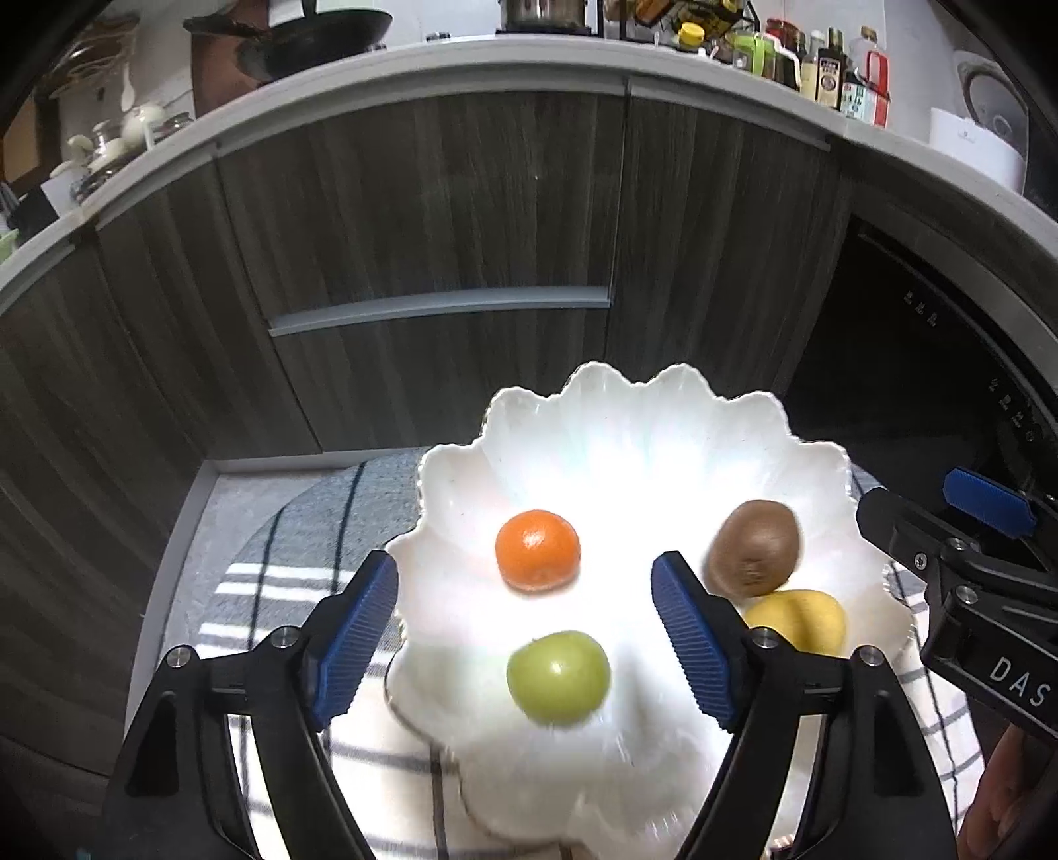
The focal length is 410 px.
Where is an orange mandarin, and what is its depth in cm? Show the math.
Position in the image: (537, 549)
Opposite edges: (496, 562), (579, 541)
Size in the image = sqrt((579 - 496)^2 + (562 - 541)^2) = 86 px
Real size ≈ 4.5 cm
Distance from the camera = focal length * real size / size in the image = 410 * 4.5 / 86 = 21.5 cm
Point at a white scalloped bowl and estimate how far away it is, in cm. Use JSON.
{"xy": [634, 423], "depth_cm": 26.3}
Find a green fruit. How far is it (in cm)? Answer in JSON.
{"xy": [557, 674], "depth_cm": 15.1}
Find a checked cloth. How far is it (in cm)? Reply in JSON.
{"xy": [278, 583], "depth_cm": 22.9}
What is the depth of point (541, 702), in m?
0.150
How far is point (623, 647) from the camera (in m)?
0.201
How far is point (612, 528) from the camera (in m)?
0.252
